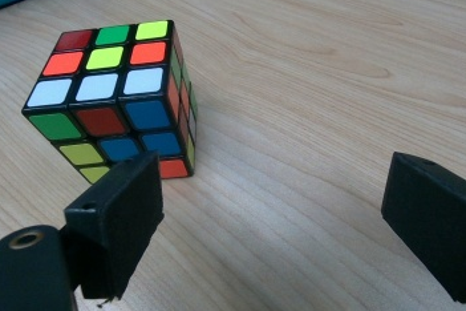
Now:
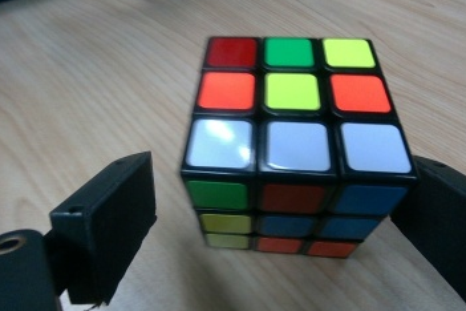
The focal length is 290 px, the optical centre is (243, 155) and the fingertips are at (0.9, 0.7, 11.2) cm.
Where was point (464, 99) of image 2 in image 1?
[301, 59]
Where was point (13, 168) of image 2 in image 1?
out of view
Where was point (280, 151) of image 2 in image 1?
[86, 92]
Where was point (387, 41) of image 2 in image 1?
[251, 25]
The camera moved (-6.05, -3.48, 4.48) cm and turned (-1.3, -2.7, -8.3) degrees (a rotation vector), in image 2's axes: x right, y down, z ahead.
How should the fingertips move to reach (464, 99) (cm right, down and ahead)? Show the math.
Same point in image 1: (301, 59)
Lens distortion: small
Without the rotation = (301, 59) rotated by (1.3, 2.7, 8.3) degrees = (330, 61)
Disparity in x = 330 - 464 = -134 px
Pixels from centre = 330 - 243 = 87 px
Depth = (focal length * move right - pixels from centre * move ahead) / disparity = (290 * (-6.05) - 87 * 4.48) / (-134) = (-1754.5 - 389.76) / (-134) = -2144.26 / (-134) = 16.0 cm
Right of the camera = (x - centre x) * depth / focal length = (464 - 243) * 16.0 / 290 = 12.2 cm
Down from the camera = (y - centre y) * depth / focal length = (99 - 155) * 16.0 / 290 = -3.1 cm
Offset = (right, down, depth) - fingertips = (12.2, -3.1, 16.0) - (0.9, 0.7, 11.2) = (11.3, -3.8, 4.8) cm
Between the fingers? no
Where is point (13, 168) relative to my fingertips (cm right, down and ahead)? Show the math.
Same point in image 1: out of view, so can't triangulate
Depth: about 13.6 cm
Right of the camera = (x - centre x) * depth / focal length = (13 - 243) * 13.6 / 290 = -10.8 cm
Down from the camera = (y - centre y) * depth / focal length = (168 - 155) * 13.6 / 290 = 0.6 cm
Offset = (right, down, depth) - fingertips = (-10.8, 0.6, 13.6) - (0.9, 0.7, 11.2) = (-11.7, -0.1, 2.4) cm
Between the fingers? no
